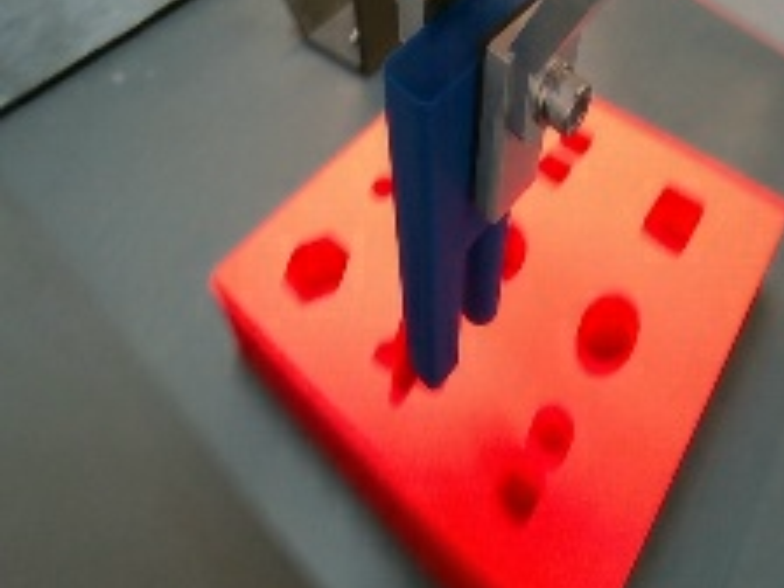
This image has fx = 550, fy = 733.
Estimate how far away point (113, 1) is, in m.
0.524
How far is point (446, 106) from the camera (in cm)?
12.0
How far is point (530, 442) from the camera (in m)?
0.238
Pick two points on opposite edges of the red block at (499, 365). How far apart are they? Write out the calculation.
Physical span ≈ 23.4 cm
Opposite edges: (248, 240), (680, 456)
Span in pixels = √((680 - 248)² + (456 - 240)²) = 483 px
